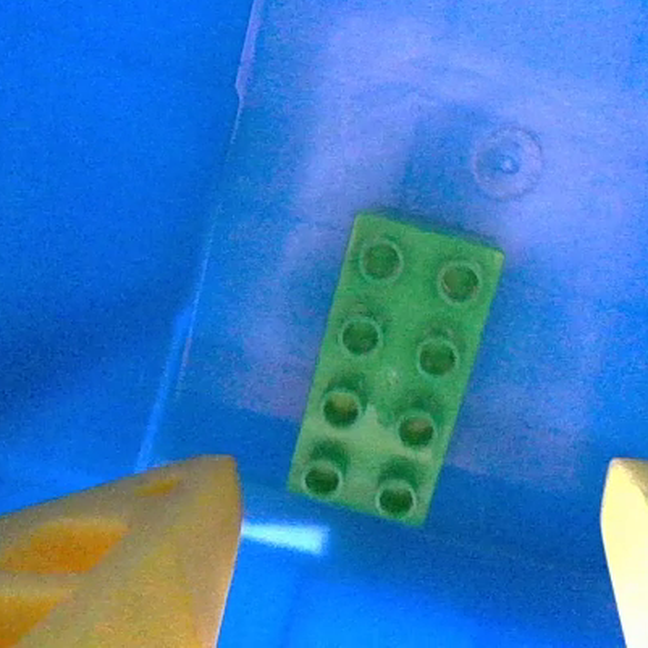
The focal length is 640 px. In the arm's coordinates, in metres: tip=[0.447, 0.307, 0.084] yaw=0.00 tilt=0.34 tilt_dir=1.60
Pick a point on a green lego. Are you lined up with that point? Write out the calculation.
Green lego: pixel (395, 388)
Going straight down, the gripper lands at: (425, 401)
Offset right in the image ≈ -0.006 m
Offset up in the image ≈ 0.002 m
Image right, in the arm's axes = (cos(yaw), sin(yaw)) = (cos(0.00), sin(0.00)) = (1.000, 0.000)
Image up, in the arm's axes = (-sin(yaw), cos(yaw)) = (0.000, 1.000)
Move = offset right × image right + offset up × image up = -0.006 × (1.000, 0.000) + 0.002 × (0.000, 1.000) = (-0.006, 0.002) m
Goal = tip + move = (0.447, 0.307) + (-0.006, 0.002) = (0.441, 0.309) m
Length of the move = √((-0.006)² + 0.002²) = 0.006 m
Lined up (within 0.02 m)? 0.006 < 0.02, so yes
